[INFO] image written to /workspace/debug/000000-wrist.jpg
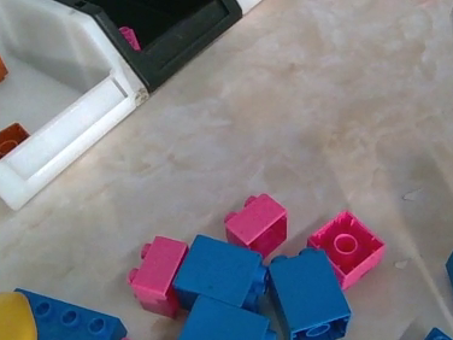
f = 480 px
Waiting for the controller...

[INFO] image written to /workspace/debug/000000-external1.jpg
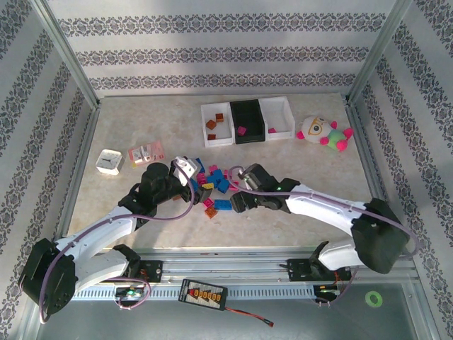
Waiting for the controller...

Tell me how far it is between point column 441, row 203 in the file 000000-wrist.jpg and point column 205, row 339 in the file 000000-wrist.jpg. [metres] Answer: 0.177
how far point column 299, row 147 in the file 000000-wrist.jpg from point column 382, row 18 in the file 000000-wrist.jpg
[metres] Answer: 0.184
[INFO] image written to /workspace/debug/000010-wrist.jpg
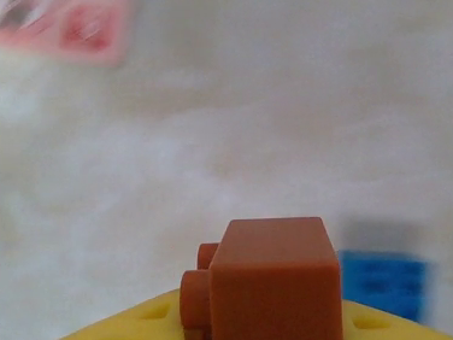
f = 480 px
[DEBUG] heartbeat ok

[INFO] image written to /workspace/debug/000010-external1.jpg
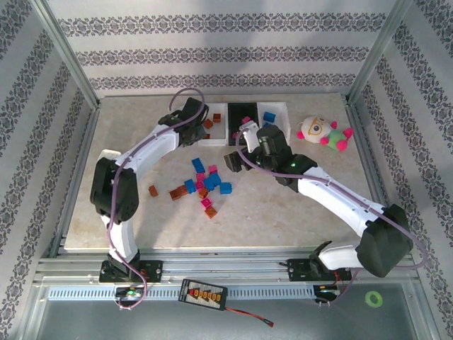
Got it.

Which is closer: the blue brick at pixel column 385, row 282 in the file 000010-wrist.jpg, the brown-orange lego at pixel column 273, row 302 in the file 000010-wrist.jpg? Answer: brown-orange lego
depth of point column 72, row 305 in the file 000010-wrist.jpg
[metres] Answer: 0.183
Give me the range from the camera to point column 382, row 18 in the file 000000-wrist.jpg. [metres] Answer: 0.434
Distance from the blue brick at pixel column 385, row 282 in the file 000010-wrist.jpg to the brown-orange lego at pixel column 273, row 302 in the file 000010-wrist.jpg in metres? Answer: 0.118
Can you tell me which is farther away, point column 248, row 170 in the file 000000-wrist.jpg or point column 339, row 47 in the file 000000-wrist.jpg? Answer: point column 339, row 47 in the file 000000-wrist.jpg
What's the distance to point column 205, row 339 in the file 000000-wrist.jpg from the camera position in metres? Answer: 0.230
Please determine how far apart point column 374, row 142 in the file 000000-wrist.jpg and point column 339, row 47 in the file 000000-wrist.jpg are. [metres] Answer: 0.114
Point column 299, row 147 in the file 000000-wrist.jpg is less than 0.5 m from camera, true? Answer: yes
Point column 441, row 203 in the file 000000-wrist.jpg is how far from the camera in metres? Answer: 0.301
